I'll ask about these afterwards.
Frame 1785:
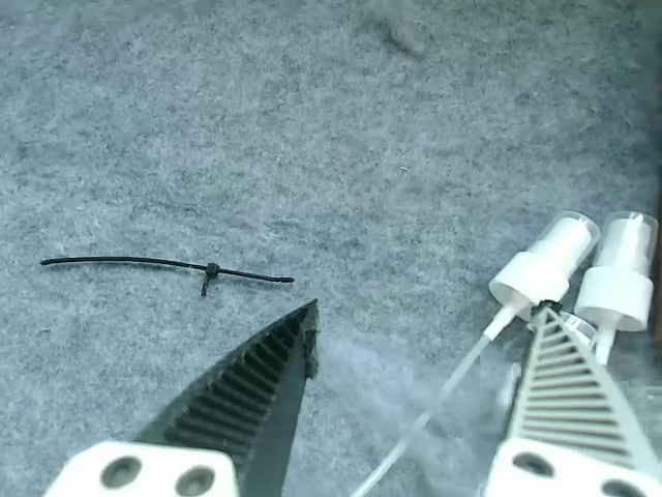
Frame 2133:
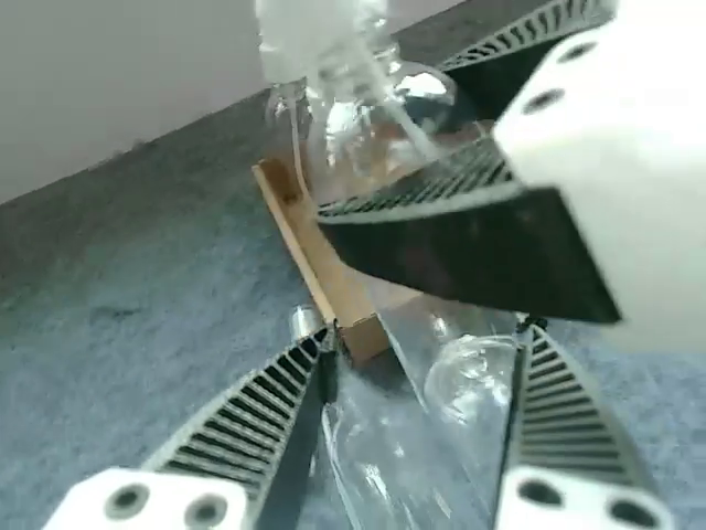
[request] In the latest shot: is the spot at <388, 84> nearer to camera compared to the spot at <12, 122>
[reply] yes
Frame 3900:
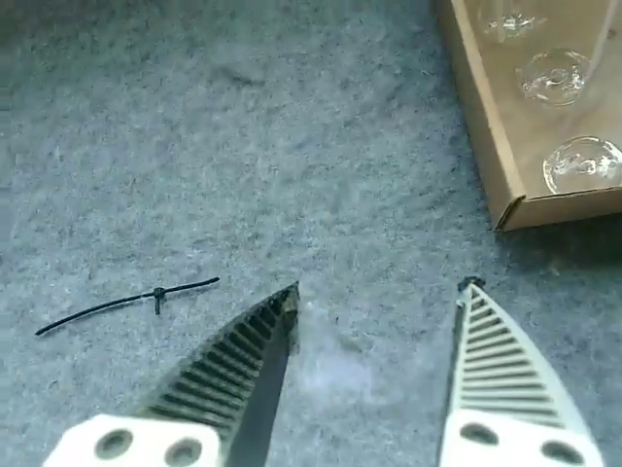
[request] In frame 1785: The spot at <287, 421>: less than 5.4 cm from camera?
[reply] no
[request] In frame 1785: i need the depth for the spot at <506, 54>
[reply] It's roughly 21.7 cm from the lens.
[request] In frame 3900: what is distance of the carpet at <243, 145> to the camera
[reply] That's 25.4 cm.
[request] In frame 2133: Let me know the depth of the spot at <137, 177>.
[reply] It's roughly 42.2 cm from the lens.
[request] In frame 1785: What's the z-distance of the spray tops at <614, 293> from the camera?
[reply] The camera is 16.3 cm from the spray tops at <614, 293>.
